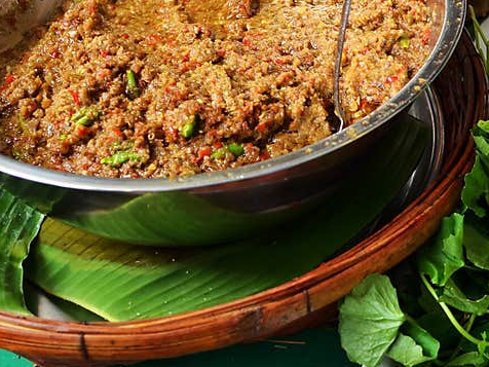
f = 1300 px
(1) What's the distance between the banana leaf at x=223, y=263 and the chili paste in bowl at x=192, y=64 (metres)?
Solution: 0.125
